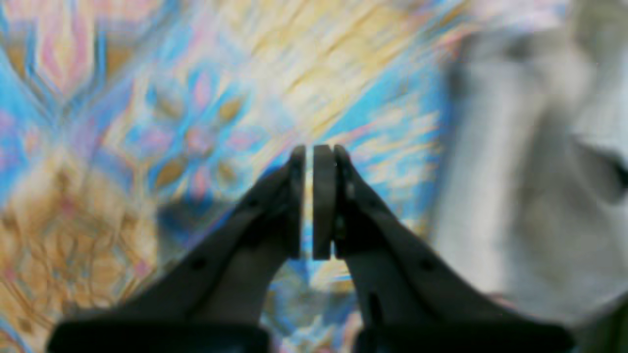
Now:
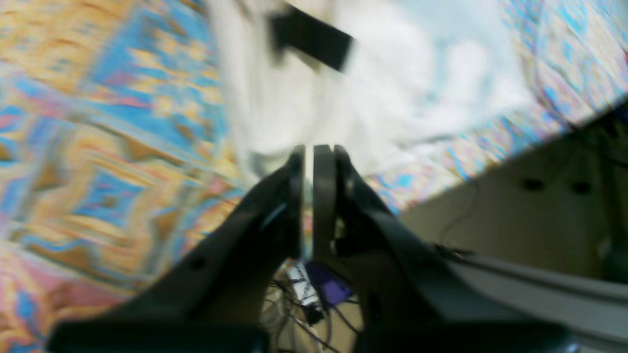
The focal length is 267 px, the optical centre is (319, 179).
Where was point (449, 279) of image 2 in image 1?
on the gripper
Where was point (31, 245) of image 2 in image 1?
hidden
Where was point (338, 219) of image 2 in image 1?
on the gripper
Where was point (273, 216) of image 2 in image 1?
on the gripper
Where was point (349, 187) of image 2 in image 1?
on the gripper
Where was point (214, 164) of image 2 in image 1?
hidden
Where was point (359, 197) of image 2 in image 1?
on the gripper
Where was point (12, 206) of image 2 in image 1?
hidden
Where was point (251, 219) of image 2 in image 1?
on the gripper
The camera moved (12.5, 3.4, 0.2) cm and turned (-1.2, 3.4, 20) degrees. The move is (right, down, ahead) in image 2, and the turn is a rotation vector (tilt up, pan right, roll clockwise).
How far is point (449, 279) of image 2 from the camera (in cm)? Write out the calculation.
In image 1: it moves with the camera, so can't triangulate
Estimated depth ≈ 6.0 cm
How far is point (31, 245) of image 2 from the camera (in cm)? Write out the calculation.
In image 1: hidden, so can't triangulate
Estimated depth ≈ 15.0 cm
